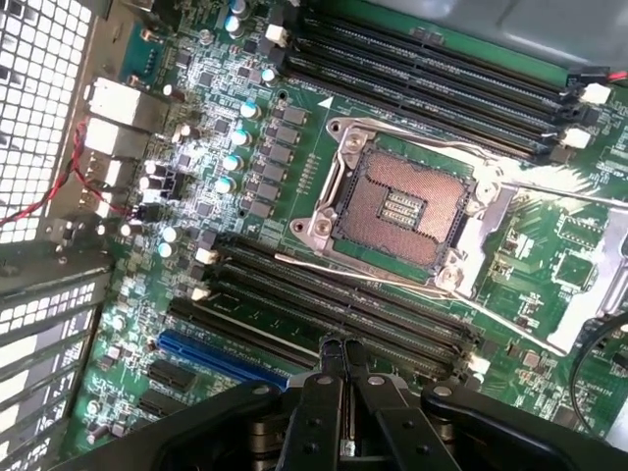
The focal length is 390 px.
* **estimated width of the open processor socket (cm):** 6.1
* **viewer distance to the open processor socket (cm):** 20.0
